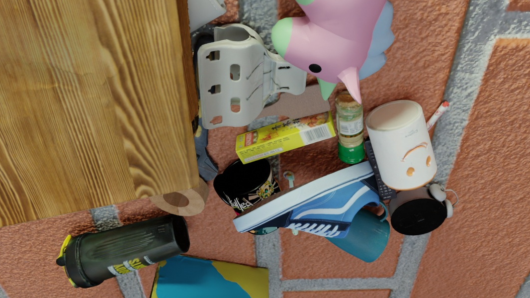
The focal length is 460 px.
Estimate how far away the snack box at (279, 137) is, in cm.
67.4
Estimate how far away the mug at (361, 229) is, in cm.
77.6
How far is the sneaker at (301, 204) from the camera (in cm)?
66.4
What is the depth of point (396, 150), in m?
0.616
